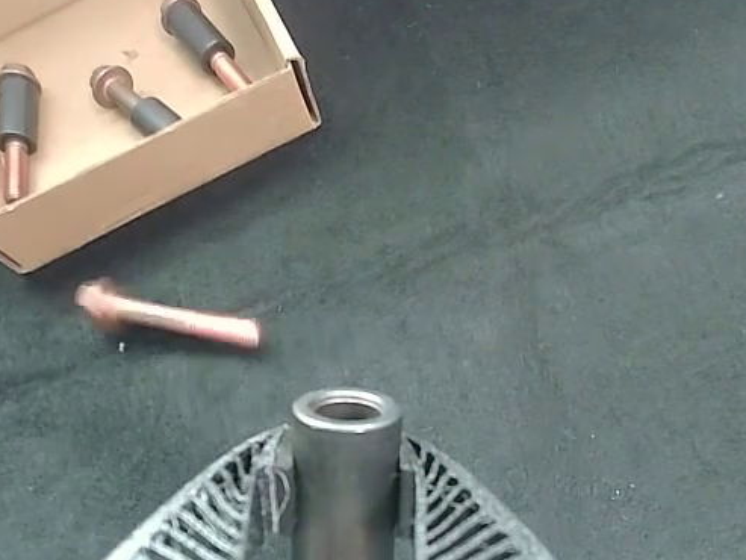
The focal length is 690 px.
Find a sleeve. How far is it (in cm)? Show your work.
Location: (345, 522)
Opposite edges: (295, 503), (400, 503)
Apparent size = 400 - 295 = 105 px
True size ≈ 1.9 cm
Distance = focal length · true size / apparent size = 690 · 1.9 / 105 = 12.5 cm
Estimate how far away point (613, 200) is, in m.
0.275
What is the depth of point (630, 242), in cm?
26.7
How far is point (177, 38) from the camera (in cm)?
33.6
